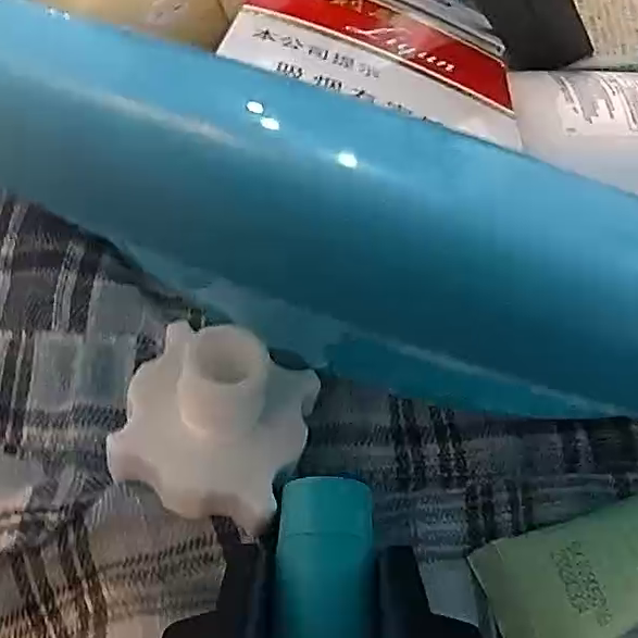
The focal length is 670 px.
If the camera swivels sideways, in which direction, left or right, is the green tube lost before it is ever centred?
left
Should I advise someone starting from the green tube to search to the right in the image for the white star-shaped knob?
no
